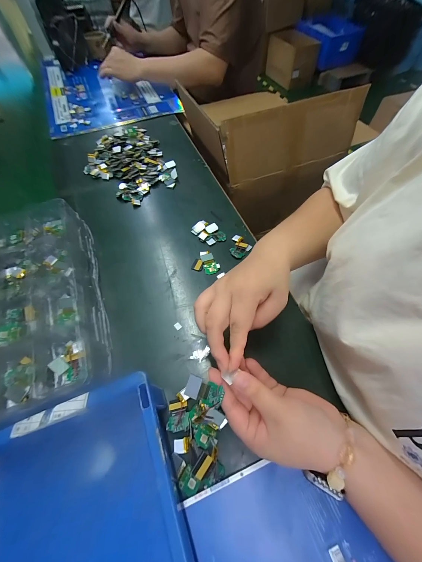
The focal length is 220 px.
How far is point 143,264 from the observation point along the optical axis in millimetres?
384

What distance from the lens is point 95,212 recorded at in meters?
0.455

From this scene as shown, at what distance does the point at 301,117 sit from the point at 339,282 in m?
0.478

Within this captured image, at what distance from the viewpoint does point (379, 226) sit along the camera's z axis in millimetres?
217

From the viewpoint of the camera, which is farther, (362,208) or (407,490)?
(362,208)

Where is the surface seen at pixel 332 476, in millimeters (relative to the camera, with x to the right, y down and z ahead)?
(102, 165, 191)

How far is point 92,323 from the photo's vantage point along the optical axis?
0.950 feet

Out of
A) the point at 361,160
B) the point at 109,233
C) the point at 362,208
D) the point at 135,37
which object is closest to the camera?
the point at 362,208

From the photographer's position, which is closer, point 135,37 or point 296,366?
point 296,366

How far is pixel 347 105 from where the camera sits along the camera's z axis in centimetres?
53.5

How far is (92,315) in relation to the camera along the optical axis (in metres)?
0.294

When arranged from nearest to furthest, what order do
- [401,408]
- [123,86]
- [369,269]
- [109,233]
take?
[401,408], [369,269], [109,233], [123,86]

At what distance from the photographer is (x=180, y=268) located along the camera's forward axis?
380 millimetres

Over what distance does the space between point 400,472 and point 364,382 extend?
0.232 feet

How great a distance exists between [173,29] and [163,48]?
9.5 cm

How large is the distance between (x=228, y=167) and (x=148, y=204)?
7.84 inches

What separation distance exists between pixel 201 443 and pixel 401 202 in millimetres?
314

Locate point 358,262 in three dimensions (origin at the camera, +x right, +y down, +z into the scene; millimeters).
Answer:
(146, -18, 222)

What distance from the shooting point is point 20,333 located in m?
0.283

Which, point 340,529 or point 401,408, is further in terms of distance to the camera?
point 340,529

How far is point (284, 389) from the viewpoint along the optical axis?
25.9cm

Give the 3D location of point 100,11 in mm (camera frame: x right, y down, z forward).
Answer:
(-460, -1126, 929)

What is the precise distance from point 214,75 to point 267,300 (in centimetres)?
81.2
